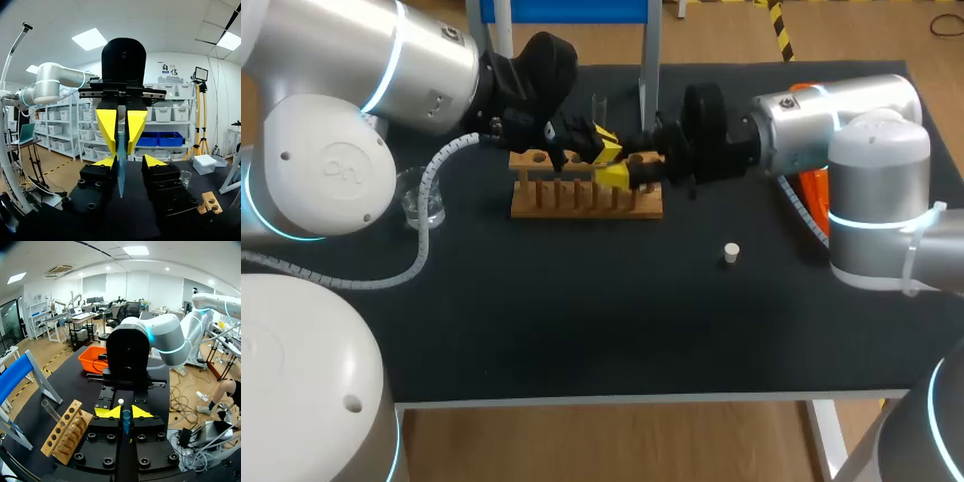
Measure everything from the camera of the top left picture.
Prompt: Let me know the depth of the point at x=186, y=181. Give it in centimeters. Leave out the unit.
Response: 29.3

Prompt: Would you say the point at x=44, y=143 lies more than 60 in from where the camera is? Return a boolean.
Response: true

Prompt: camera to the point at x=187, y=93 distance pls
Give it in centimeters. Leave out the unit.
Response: 150.7

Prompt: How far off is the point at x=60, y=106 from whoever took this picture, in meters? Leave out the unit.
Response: 2.942

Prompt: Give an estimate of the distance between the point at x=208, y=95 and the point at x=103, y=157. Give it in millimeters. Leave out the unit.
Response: 2733

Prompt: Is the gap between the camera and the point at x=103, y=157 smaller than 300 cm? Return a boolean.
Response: true

